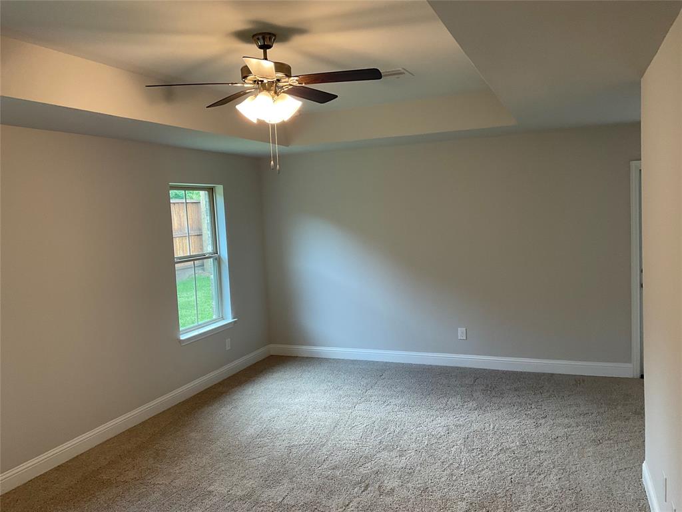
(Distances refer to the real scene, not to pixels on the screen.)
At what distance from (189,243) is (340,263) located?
1.59 m

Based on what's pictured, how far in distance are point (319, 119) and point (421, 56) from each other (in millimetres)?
1896

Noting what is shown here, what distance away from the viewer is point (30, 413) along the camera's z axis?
11.3ft

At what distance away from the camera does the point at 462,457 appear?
11.4ft

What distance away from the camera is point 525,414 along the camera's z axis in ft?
13.5

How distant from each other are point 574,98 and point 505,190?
171cm

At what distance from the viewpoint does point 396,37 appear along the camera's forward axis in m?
2.88

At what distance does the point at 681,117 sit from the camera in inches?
75.0

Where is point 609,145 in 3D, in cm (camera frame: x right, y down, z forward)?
(233, -96, 472)

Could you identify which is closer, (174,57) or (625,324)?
(174,57)

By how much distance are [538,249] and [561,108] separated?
5.30 feet

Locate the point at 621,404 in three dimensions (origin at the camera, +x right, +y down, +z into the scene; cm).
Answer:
(216, 114, 418)

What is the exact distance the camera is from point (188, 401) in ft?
15.5

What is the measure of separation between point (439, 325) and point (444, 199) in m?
1.26

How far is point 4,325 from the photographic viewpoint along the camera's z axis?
329cm

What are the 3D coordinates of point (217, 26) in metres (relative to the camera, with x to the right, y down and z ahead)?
(-0.60, -1.12, 2.65)

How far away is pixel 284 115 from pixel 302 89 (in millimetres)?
168

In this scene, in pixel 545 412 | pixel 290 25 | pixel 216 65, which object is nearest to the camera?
pixel 290 25

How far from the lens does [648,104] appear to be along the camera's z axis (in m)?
2.60

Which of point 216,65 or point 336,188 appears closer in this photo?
point 216,65

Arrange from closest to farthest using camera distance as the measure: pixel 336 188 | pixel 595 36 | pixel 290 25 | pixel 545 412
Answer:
pixel 595 36
pixel 290 25
pixel 545 412
pixel 336 188

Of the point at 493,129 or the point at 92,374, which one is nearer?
the point at 92,374

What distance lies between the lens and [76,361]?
3.77 meters
